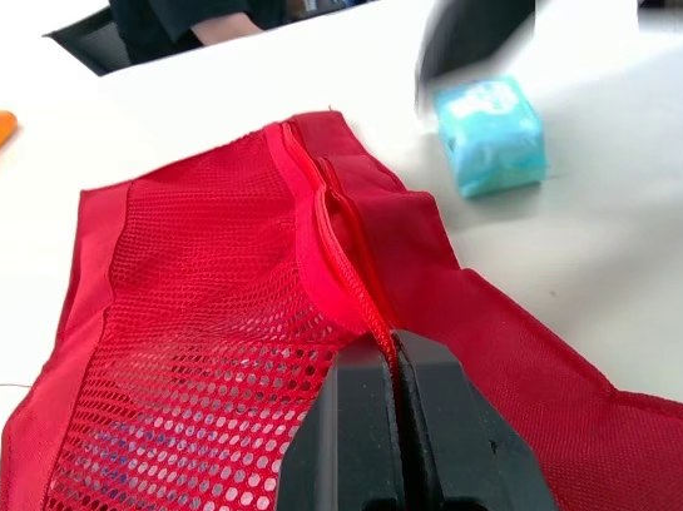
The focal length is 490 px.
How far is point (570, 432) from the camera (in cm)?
13.1
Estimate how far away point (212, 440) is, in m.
0.134
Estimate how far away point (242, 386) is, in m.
0.140
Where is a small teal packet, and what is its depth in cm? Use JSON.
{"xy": [493, 134], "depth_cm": 21.6}
